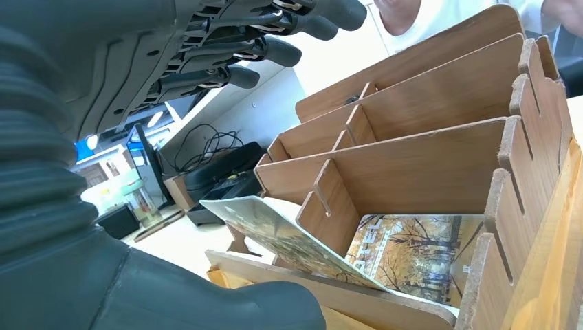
Input: Tell me if the spot at x=324, y=210 is farther away than the spot at x=308, y=42. True or false?
Output: false
Input: Judging from the image, how far is the spot at x=324, y=210 from the spot at x=308, y=42 (cm)? Just the number.
Output: 25.5
